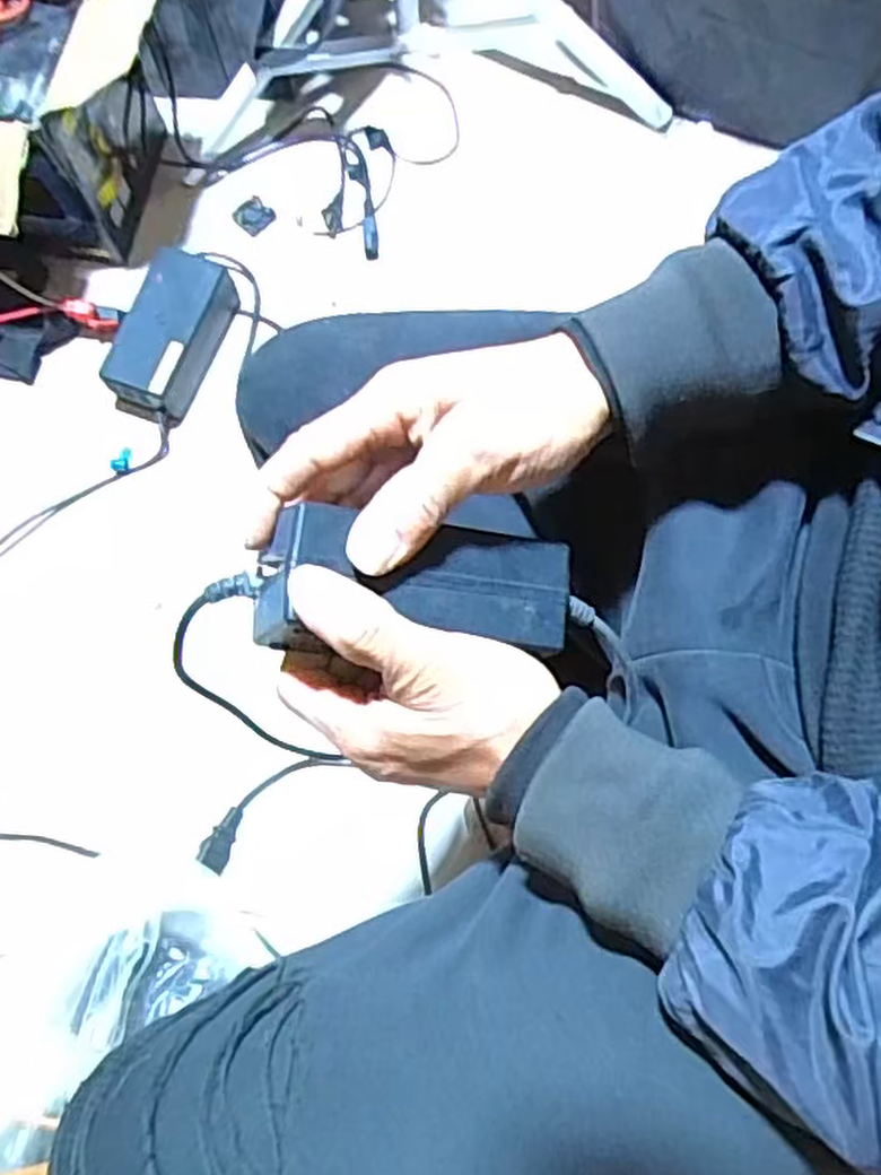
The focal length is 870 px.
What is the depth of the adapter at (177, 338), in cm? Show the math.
Endpoints: (209, 259), (131, 415)
Real size ≈ 18.6 cm
Apparent size = √((209 − 131)² + (415 − 259)²) = 174 px
Distance from the camera = focal length × real size ÷ apparent size = 870 × 18.6 ÷ 174 = 93.0 cm
